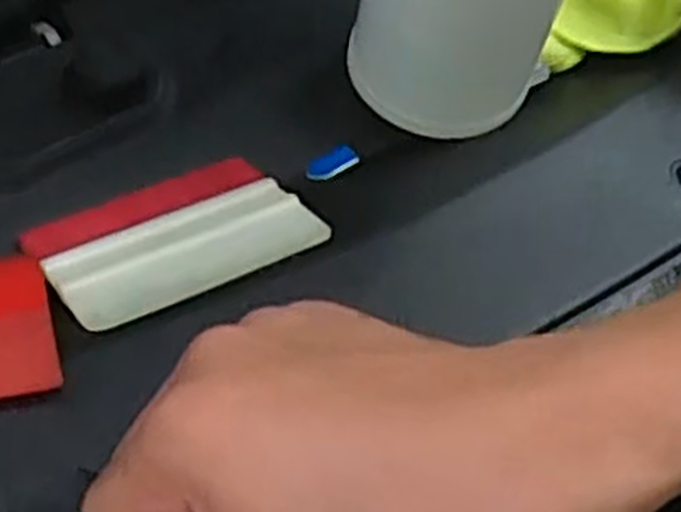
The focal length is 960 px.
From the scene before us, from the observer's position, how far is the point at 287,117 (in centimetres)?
42.9

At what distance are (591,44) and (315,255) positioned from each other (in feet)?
0.696

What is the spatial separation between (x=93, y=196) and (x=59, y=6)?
0.115 meters

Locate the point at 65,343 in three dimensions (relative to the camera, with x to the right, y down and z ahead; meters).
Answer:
(-0.091, 0.029, 0.315)

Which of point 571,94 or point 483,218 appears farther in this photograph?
point 571,94

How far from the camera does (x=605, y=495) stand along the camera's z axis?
224mm

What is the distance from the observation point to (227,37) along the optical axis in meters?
0.448

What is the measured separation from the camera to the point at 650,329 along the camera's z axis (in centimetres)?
25.0

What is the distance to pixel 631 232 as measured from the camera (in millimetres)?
392

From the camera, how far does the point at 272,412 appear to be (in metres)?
0.225

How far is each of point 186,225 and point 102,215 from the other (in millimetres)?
36

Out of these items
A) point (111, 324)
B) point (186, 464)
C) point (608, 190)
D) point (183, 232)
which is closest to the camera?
point (186, 464)

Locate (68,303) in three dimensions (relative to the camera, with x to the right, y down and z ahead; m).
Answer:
(-0.095, 0.017, 0.331)

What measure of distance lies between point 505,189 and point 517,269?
0.139 feet

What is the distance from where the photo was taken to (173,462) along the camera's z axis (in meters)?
0.221

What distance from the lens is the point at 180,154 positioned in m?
0.404

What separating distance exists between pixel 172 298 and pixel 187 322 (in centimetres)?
1.2

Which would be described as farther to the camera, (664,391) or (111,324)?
(111,324)

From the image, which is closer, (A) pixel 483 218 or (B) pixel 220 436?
(B) pixel 220 436

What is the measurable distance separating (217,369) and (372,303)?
0.403 ft

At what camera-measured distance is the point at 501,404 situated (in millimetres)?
231

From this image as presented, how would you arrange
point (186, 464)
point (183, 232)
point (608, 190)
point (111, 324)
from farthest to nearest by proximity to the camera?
point (608, 190), point (183, 232), point (111, 324), point (186, 464)

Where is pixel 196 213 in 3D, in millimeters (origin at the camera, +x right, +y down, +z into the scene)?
(-56, -17, 370)
